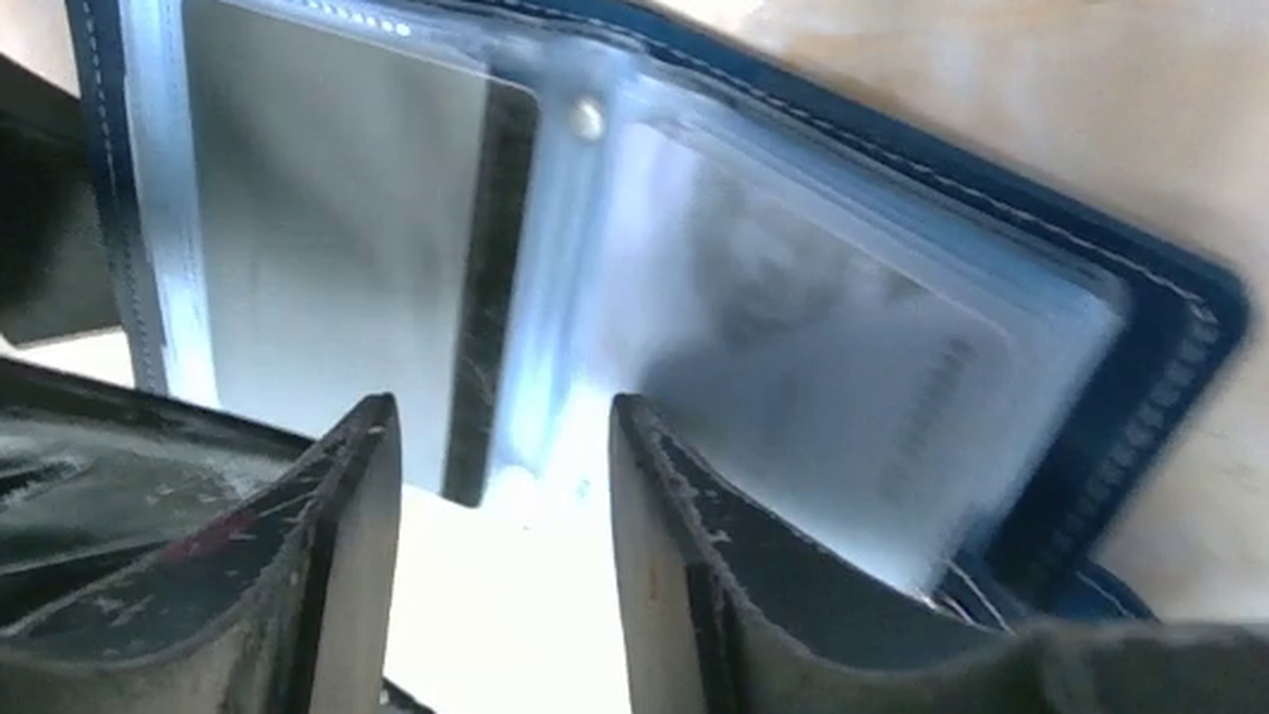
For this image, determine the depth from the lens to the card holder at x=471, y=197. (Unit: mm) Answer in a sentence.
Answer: The card holder at x=471, y=197 appears at a camera distance of 146 millimetres.
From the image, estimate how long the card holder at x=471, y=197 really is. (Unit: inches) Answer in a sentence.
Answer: Along its longest axis, the card holder at x=471, y=197 measures 5.9 inches.
